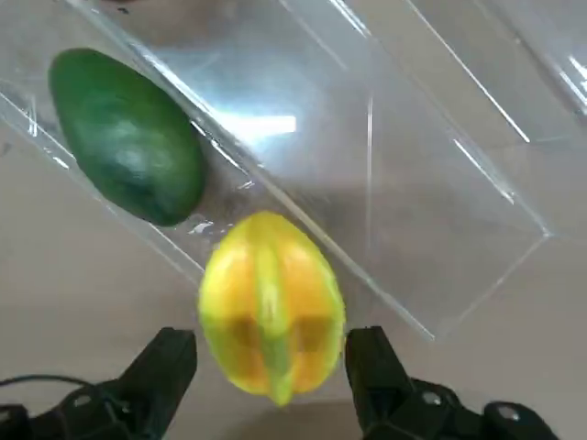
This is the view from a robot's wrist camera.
can see the green fruit: yes
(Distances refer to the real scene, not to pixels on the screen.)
distance between point (83,208) and point (404,24): 248 mm
point (334,247) distance to camera: 255 mm
